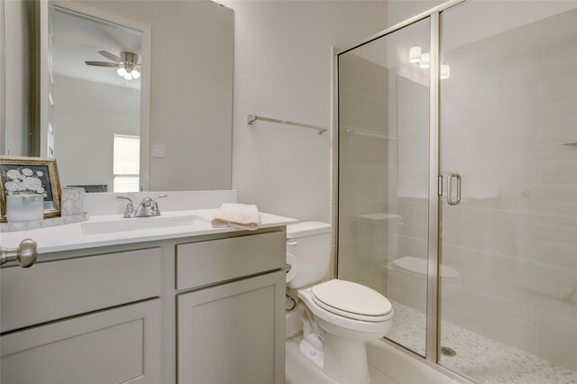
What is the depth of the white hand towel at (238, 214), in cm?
106.6
